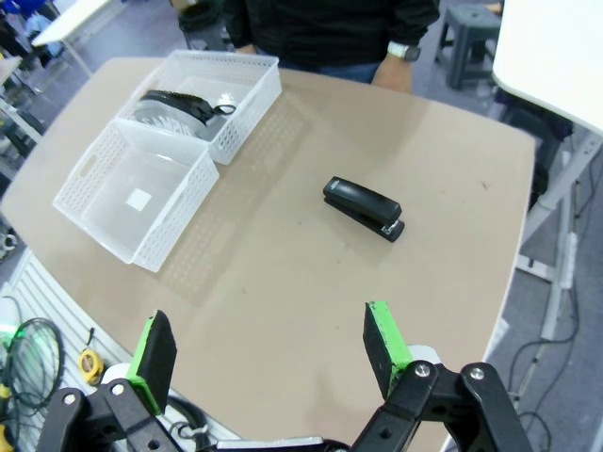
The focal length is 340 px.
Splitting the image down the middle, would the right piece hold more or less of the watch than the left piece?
More

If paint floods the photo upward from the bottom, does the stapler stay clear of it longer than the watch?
No

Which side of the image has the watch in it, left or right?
Right

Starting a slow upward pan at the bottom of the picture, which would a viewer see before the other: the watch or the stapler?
The stapler

